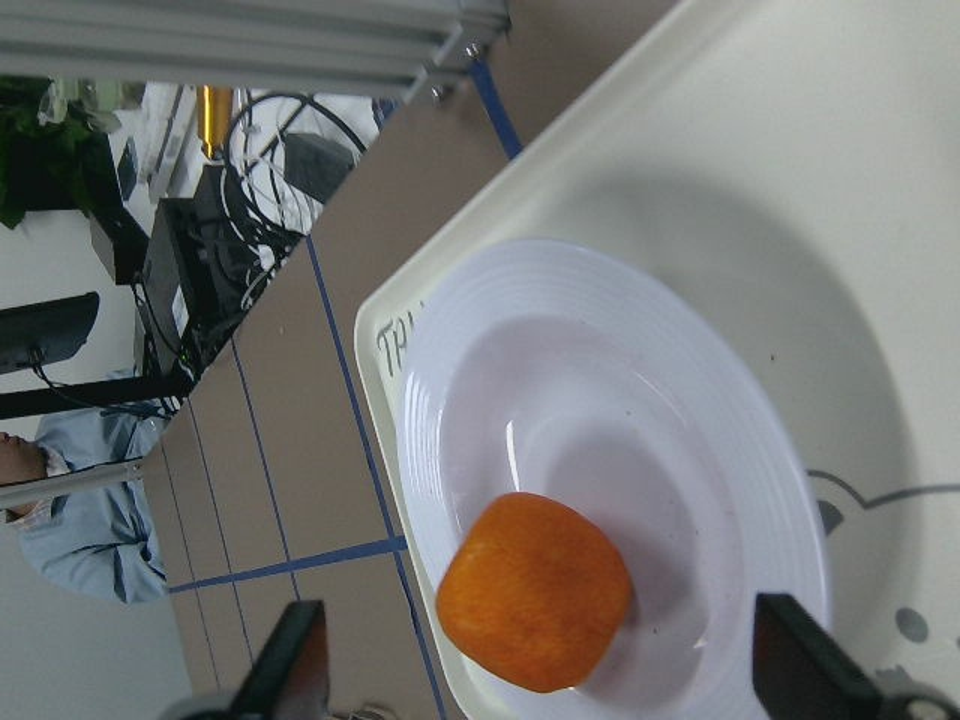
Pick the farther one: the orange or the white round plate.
The white round plate

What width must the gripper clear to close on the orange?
7.0 cm

